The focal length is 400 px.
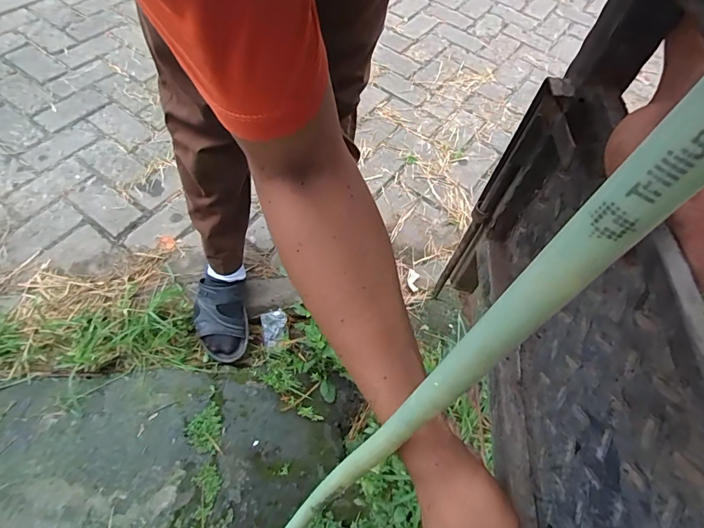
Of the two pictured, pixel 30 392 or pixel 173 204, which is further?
pixel 173 204

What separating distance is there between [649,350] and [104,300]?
1020mm

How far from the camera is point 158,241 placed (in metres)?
1.038

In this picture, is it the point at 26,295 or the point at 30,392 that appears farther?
the point at 26,295

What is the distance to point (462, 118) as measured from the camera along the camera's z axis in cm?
137.2

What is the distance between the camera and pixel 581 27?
1763 mm

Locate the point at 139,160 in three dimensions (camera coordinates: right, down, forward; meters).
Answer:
(-0.616, -0.300, 1.172)

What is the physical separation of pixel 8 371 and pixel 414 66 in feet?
4.942

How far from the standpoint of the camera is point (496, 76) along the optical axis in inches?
59.91

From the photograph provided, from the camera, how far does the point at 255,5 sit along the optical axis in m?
0.180

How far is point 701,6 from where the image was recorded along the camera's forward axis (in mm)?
205

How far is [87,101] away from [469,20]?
1515 mm

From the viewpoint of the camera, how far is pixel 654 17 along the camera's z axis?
0.872ft

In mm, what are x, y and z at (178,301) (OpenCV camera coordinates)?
(-404, 87, 941)

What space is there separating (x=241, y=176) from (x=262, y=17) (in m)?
0.623

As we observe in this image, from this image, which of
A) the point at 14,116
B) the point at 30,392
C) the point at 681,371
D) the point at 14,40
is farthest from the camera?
the point at 14,40

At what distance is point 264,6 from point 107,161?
3.904 feet

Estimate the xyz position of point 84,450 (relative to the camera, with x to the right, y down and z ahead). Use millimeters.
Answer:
(-475, 330, 719)

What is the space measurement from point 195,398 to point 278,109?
0.738 metres

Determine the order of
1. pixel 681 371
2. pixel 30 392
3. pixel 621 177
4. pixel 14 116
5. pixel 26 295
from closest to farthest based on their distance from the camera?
pixel 621 177
pixel 681 371
pixel 30 392
pixel 26 295
pixel 14 116

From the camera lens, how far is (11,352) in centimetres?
84.0

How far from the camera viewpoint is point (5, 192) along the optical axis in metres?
1.075

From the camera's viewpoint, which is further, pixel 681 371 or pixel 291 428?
pixel 291 428
